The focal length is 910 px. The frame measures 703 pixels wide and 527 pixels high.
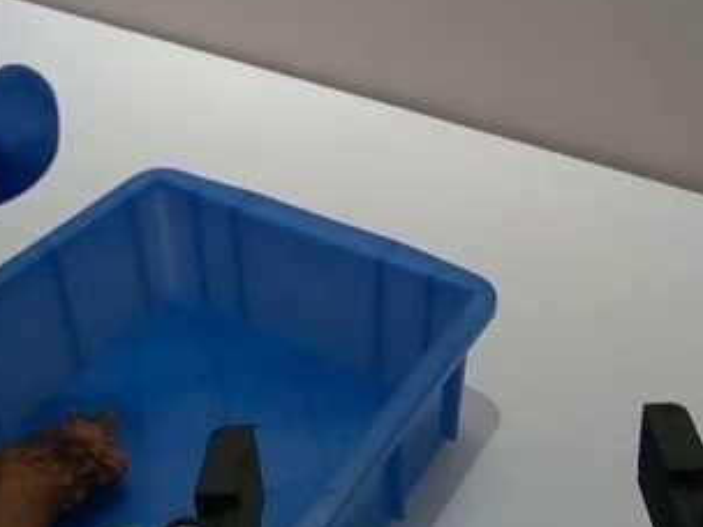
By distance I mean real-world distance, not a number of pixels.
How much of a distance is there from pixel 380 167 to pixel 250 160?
0.08 meters

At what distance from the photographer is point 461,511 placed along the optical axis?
36.0cm

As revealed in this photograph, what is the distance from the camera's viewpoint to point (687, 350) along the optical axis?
0.43 metres

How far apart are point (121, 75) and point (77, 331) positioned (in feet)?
0.95

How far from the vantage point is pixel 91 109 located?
60.6 cm

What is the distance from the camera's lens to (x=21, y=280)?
369mm

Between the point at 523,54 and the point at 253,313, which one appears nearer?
the point at 253,313

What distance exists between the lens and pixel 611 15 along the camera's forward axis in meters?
0.51

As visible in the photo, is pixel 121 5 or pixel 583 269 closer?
pixel 583 269

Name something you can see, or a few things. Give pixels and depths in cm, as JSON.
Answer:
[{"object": "held blue doll", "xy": [3, 121], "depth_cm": 27.8}, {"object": "brown doll", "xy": [26, 491], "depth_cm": 33.2}]

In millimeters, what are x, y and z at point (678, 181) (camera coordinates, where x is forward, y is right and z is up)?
(541, 200, 50)

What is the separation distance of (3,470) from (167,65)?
0.39 metres

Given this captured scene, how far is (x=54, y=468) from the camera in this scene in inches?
13.42

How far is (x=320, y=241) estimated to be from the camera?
0.39 meters

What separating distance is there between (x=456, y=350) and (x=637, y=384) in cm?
12.5

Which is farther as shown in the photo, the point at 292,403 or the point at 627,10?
the point at 627,10

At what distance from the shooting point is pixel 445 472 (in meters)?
0.38

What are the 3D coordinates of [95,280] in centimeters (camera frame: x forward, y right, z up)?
(40.6, -11.0, -0.7)
